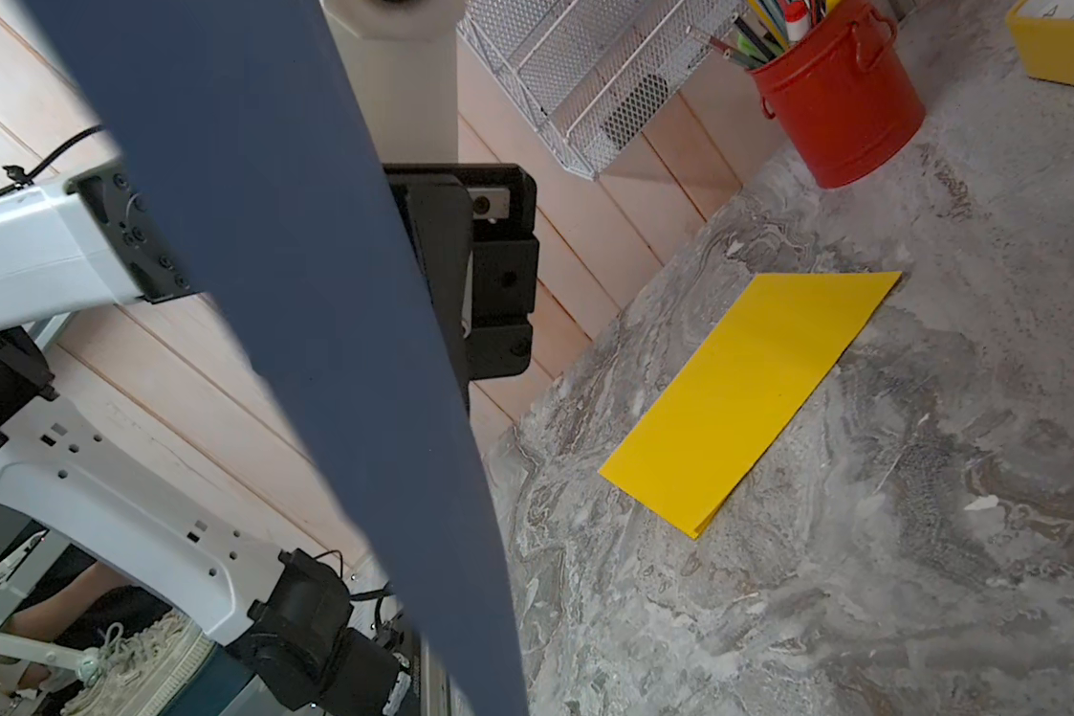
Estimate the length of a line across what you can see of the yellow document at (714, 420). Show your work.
True span ≈ 20.9 cm
Edge pixels: (647, 506), (828, 275)
Span in pixels = sqrt((828 - 647)^2 + (506 - 275)^2) = 293 px
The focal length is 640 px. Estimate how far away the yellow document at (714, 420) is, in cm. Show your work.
Distance = focal length * true span / span in pixels = 640 * 20.9 / 293 = 45.7 cm
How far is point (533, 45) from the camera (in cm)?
58.2
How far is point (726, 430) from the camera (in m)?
0.45
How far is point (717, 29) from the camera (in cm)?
55.9
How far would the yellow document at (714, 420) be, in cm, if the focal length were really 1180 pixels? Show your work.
Distance = focal length * true span / span in pixels = 1180 * 20.9 / 293 = 84.2 cm
